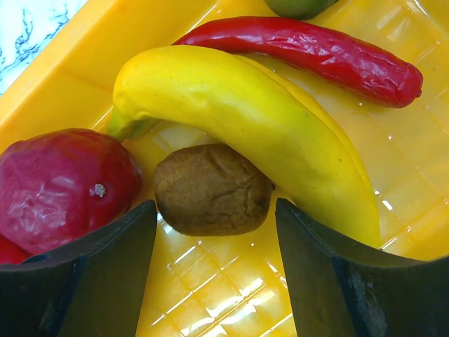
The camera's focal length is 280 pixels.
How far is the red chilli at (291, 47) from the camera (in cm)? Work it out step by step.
Real size: about 12.1 cm
Edge pixels: (205, 23), (422, 85)
Size in pixels = sqrt((422 - 205)^2 + (85 - 23)^2) = 226 px
Depth = focal length * real size / size in pixels = 280 * 12.1 / 226 = 15.0 cm
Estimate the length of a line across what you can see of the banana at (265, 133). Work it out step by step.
Real size: about 12.7 cm
Edge pixels: (120, 71), (368, 177)
Size in pixels = sqrt((368 - 120)^2 + (177 - 71)^2) = 270 px
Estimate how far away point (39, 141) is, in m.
0.13
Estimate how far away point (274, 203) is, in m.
0.18
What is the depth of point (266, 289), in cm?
18.5
